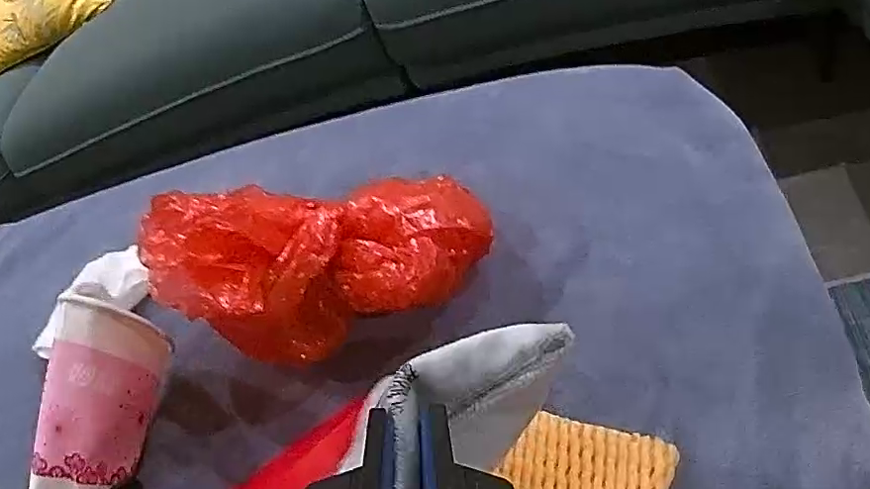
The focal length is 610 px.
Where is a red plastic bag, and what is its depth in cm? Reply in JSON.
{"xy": [280, 270], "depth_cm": 23.6}
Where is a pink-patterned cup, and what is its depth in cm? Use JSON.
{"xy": [109, 360], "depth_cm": 22.9}
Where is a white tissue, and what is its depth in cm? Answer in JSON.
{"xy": [115, 279], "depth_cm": 33.7}
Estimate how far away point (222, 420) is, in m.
0.269
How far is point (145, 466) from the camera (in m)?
0.265
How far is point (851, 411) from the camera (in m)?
0.177
